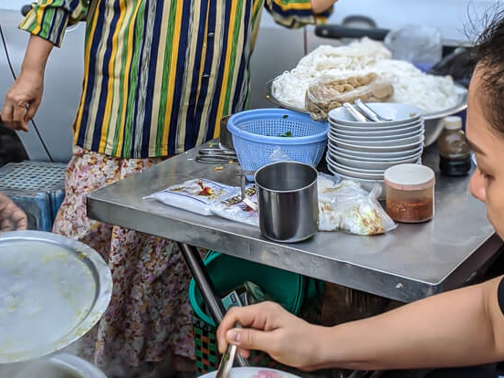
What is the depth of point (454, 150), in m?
2.426
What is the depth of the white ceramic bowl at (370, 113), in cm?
234.4
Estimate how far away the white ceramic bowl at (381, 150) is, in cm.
227.5
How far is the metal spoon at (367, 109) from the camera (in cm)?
233.2
